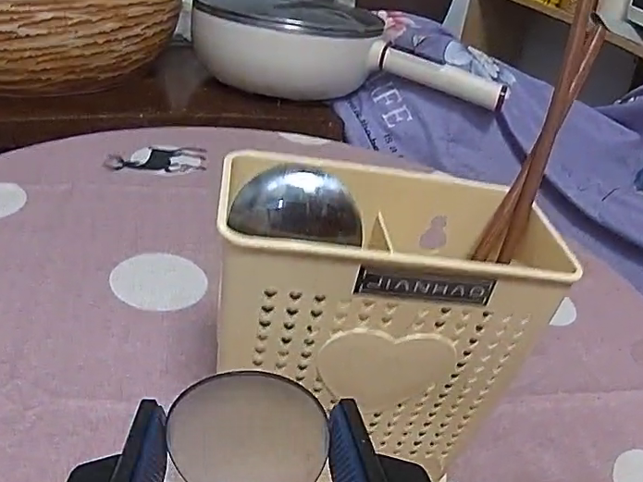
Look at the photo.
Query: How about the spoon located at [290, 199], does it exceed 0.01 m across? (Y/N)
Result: Y
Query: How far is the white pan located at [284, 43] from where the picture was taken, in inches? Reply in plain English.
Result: The depth of the white pan located at [284, 43] is 26.9 in.
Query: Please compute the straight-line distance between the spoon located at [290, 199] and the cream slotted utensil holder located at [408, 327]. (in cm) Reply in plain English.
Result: Measured point to point, the spoon located at [290, 199] and the cream slotted utensil holder located at [408, 327] are 6.7 cm apart.
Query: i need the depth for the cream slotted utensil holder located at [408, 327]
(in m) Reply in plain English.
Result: Seen from the camera, the cream slotted utensil holder located at [408, 327] lies at a depth of 0.207 m.
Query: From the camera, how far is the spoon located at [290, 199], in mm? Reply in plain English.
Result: The spoon located at [290, 199] sits 190 mm from the camera.
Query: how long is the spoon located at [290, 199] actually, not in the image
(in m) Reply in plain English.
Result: The longest visible dimension of the spoon located at [290, 199] is 0.042 m.
